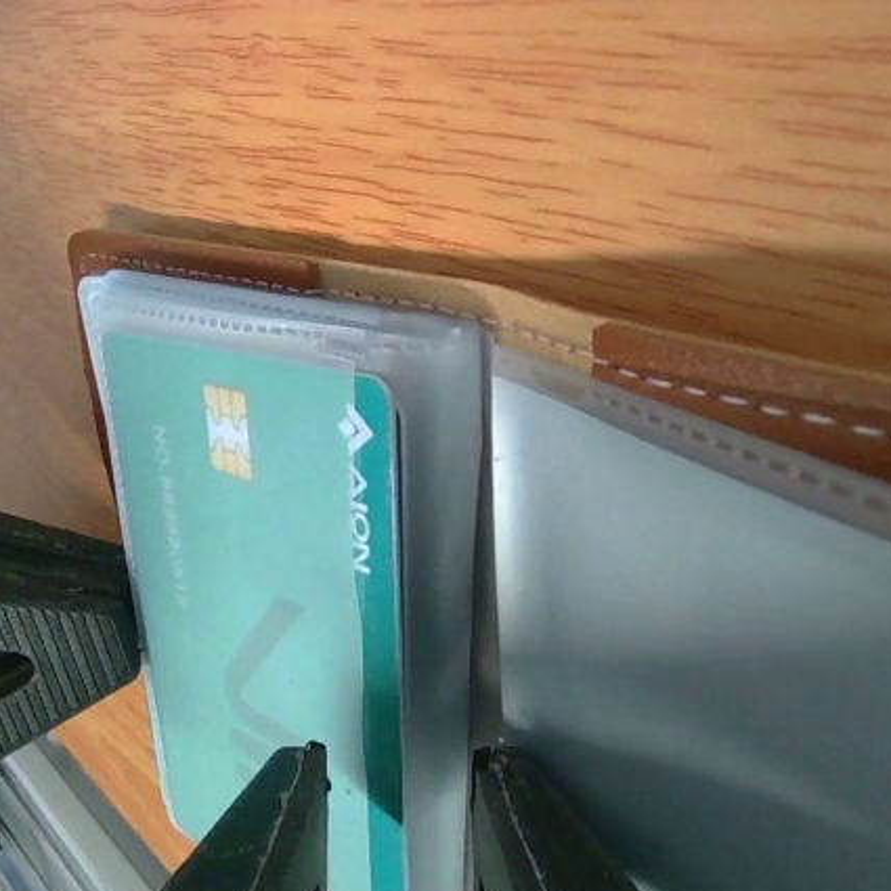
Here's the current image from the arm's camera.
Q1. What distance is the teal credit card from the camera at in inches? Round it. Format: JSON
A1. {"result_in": 4}

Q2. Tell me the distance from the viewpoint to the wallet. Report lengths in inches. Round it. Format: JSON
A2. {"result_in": 3}

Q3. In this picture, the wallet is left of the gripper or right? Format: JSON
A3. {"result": "right"}

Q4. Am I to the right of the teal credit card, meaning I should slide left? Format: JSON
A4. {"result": true}

